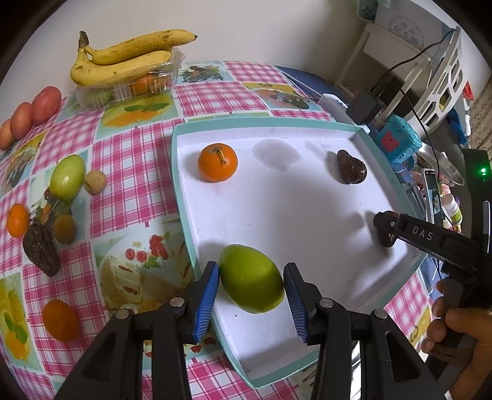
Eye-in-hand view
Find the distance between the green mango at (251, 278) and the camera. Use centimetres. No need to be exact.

That's 10 centimetres.

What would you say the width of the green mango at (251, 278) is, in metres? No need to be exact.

Around 0.04 metres, I'd say.

